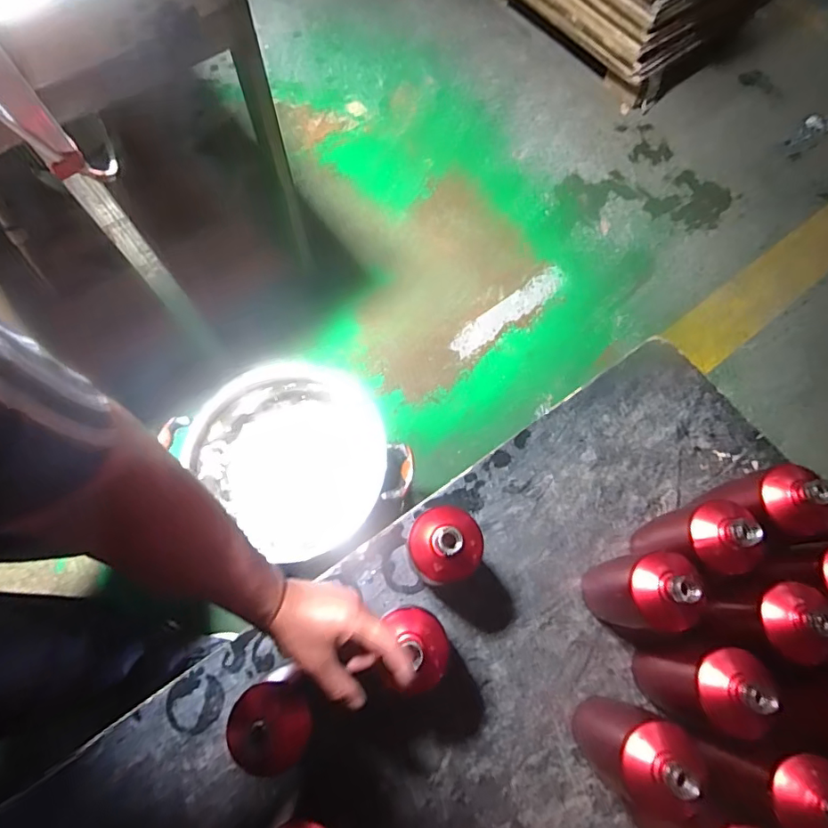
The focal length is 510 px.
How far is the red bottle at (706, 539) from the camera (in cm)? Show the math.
Edges: (642, 526), (764, 560)
True size ≈ 15.3 cm
Size in the image = √((764 − 642)² + (560 − 526)²) = 127 px
Distance from the camera = focal length × true size ÷ size in the image = 510 × 15.3 ÷ 127 = 61.4 cm
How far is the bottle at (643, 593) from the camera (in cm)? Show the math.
Edges: (581, 592), (705, 592)
True size ≈ 14.3 cm
Size in the image = 705 − 581 = 124 px
Distance from the camera = focal length × true size ÷ size in the image = 510 × 14.3 ÷ 124 = 58.8 cm
